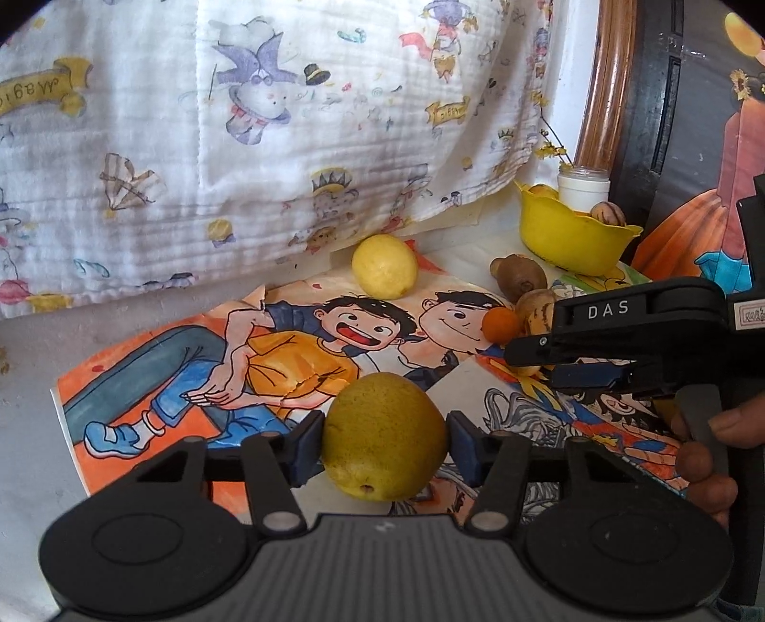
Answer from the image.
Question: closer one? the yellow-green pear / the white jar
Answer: The yellow-green pear

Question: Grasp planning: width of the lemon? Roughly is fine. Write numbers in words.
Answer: Fifty-six millimetres

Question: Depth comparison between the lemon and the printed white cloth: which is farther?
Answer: The lemon

